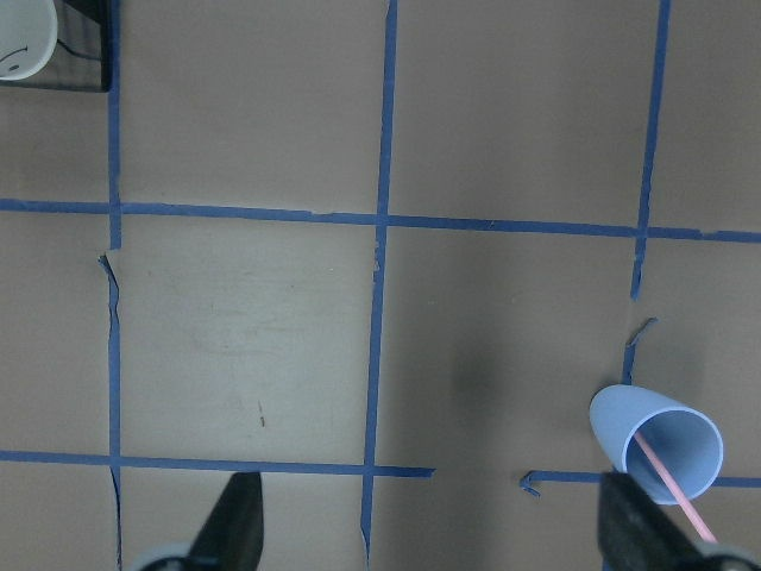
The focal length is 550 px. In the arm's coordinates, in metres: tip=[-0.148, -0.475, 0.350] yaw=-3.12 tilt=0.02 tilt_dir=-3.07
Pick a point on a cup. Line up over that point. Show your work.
Cup: at (658, 444)
Spot straight below the gripper: (389, 309)
Offset right in the picture ≈ 0.240 m
Offset up in the picture ≈ -0.123 m
Picture right, in the arm's axes = (cos(yaw), sin(yaw)) = (cos(-3.12), sin(-3.12)) = (-1.000, -0.022)
Picture up, in the arm's axes = (-sin(yaw), cos(yaw)) = (0.022, -1.000)
Move = offset right * picture right + offset up * picture up = 0.240 * (-1.000, -0.022) + (-0.123) * (0.022, -1.000) = (-0.243, 0.118) m
New position = tip + move = (-0.148, -0.475) + (-0.243, 0.118) = (-0.391, -0.357) m
Distance to move = sqrt((-0.243)^2 + 0.118^2) = 0.270 m
Lined up before moving (within 0.02 m)? 0.270 >= 0.02, so no
